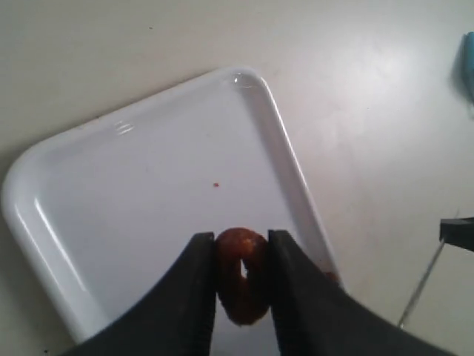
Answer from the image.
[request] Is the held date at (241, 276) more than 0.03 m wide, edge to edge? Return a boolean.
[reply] False
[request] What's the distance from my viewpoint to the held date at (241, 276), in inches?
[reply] 4.3 in.
